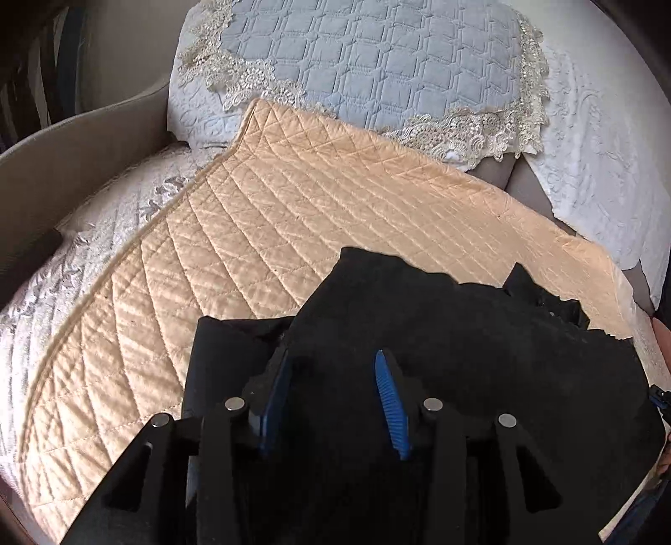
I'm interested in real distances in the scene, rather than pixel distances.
Please determine how far apart point (396,295) and point (501,235) are.
Answer:
about 29.6 cm
Please determine how far apart point (238,343) and point (517,128) are.
Answer:
about 56.5 cm
Please determine how far apart point (319,310) and point (475,148) are.
Answer:
about 40.6 cm
Give me the depth of point (499,282).
Answer:
about 25.4 cm
How far away does point (319,310) sit from the point where this was shot?
Answer:
about 15.7 cm
